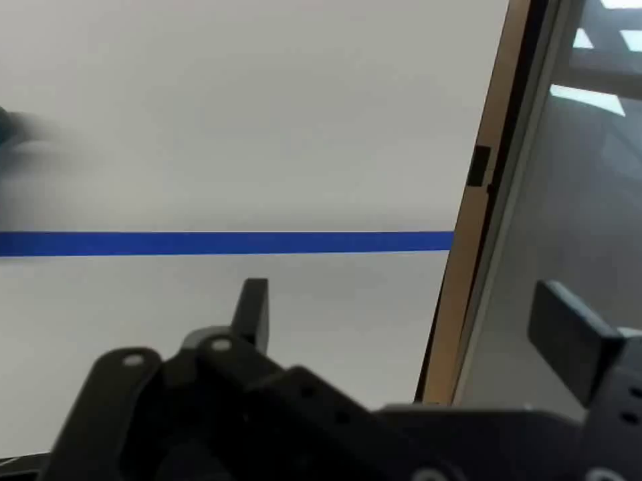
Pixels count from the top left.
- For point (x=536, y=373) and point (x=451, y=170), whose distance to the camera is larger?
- From the camera's viewpoint, the farther of point (x=536, y=373) and point (x=451, y=170) is point (x=536, y=373).
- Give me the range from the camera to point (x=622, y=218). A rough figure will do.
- In this image, the depth of point (x=622, y=218) is roughly 122 centimetres.
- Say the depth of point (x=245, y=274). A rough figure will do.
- The z-distance from the camera to point (x=245, y=274) is 51 centimetres.
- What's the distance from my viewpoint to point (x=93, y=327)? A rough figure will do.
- Along the camera's viewing axis, point (x=93, y=327) is 48 centimetres out.
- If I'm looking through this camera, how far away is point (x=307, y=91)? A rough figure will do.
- Point (x=307, y=91) sits 45 centimetres from the camera.
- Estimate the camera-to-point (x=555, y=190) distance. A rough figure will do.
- Relative to the camera, point (x=555, y=190) sits at a depth of 142 centimetres.
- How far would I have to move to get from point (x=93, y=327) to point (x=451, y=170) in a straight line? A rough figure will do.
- Straight-line distance, point (x=93, y=327) to point (x=451, y=170): 40 centimetres.
